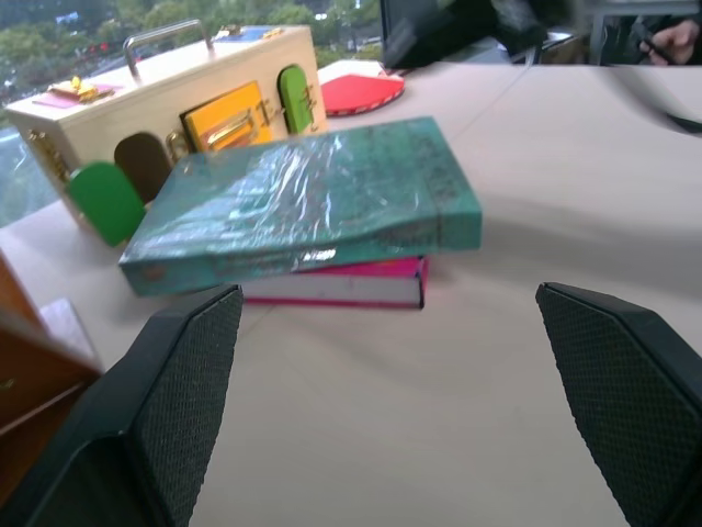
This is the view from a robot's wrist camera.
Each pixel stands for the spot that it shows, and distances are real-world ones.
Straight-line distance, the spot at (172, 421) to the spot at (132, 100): 35 cm.
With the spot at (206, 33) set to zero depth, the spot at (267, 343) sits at -15 cm.
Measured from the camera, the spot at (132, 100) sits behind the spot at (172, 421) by 28 cm.
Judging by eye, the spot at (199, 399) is 8 cm from the camera.
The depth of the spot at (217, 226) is 29 cm.
